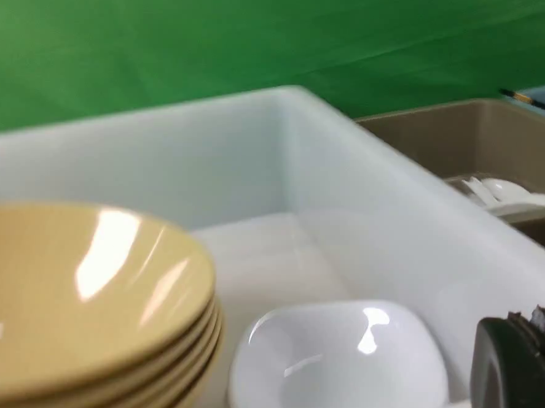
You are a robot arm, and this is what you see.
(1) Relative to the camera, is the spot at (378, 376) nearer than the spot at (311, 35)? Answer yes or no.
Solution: Yes
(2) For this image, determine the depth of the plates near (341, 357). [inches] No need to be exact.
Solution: Approximately 14in.
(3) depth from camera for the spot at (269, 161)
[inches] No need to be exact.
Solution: I'd estimate 24in.
